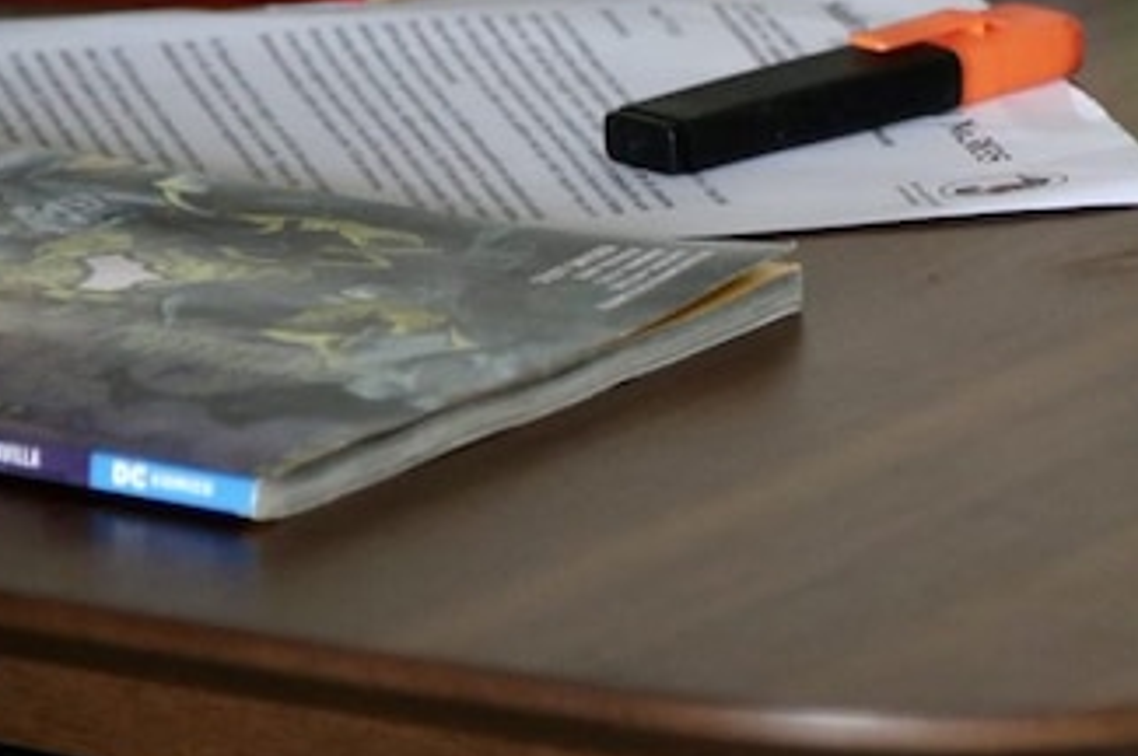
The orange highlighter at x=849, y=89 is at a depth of 5.4 feet.
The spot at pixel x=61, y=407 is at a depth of 4.8 feet.
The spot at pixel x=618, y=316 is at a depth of 4.9 feet.
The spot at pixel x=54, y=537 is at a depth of 4.7 feet.
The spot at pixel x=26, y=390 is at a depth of 4.8 feet.
